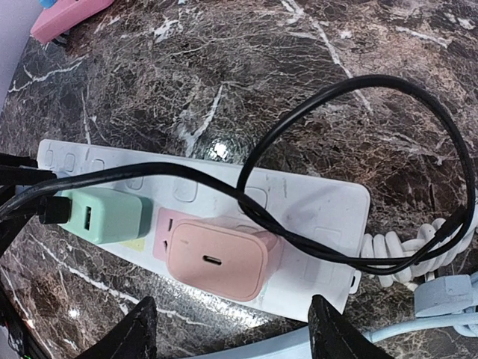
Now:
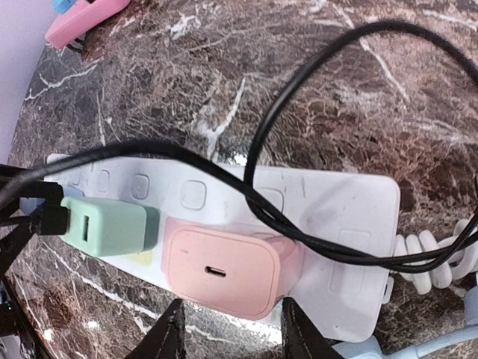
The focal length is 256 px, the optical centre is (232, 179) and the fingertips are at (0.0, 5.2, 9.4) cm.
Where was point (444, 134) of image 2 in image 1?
[404, 145]
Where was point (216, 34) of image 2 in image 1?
[197, 40]
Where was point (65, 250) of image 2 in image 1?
[52, 242]
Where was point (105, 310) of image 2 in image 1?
[92, 298]
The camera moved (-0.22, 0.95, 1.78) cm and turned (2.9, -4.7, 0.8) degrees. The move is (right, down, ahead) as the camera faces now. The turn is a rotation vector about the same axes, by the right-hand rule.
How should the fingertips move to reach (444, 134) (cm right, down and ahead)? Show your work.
In image 1: (404, 145)
Lens distortion: too large to triangulate
Depth by eye: about 10.9 cm
Right of the camera: about 12.1 cm
Down from the camera: about -2.6 cm
From the fingertips = (right, down, depth) - fingertips = (12.1, -2.6, 10.9) - (0.0, 5.2, 9.4) = (12.1, -7.8, 1.5) cm
Would the fingertips close on that exact spot? no
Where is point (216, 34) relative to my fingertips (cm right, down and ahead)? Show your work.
In image 1: (197, 40)
Lens distortion: significant, but it mostly cancels in the depth
Without the rotation = (197, 40) rotated by (-2.9, 4.7, -0.8) degrees = (217, 58)
Parallax in y = 58 - 34 = 24 px
Pixels from centre = 58 - 179 = -121 px
Depth = (focal length * move down - pixels from centre * move ahead) / parallax = (256 * 0.95 - (-121) * 1.78) / 24 = (243.2 - (-215.38)) / 24 = 458.58 / 24 = 19.1 cm
Right of the camera: about -1.3 cm
Down from the camera: about -12.2 cm
From the fingertips = (right, down, depth) - fingertips = (-1.3, -12.2, 19.1) - (0.0, 5.2, 9.4) = (-1.3, -17.4, 9.7) cm
Would the fingertips close on that exact spot? no
